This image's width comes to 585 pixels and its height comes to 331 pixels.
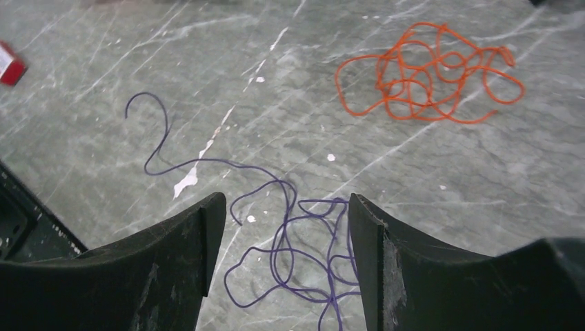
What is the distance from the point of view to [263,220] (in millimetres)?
281

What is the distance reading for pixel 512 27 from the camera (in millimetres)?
259

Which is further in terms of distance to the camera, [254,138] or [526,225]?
[254,138]

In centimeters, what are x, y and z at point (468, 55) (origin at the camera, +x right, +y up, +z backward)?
(15.2, 9.7, -26.4)

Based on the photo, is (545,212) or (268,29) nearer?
(545,212)

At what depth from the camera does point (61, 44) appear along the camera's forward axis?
395 mm

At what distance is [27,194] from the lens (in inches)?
14.18

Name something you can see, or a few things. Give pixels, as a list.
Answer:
- dark blue-purple cable (303, 241)

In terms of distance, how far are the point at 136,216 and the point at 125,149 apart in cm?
7.8

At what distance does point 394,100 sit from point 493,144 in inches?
3.52

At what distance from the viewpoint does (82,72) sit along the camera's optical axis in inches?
14.78

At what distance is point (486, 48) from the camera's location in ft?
0.857

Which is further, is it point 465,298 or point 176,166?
point 176,166

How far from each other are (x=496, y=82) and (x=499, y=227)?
0.122 m

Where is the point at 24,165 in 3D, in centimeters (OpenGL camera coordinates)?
(-34.3, -0.2, -37.1)

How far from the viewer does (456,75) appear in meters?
0.263

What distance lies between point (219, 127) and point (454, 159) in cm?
22.6

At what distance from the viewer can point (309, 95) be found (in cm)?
29.4
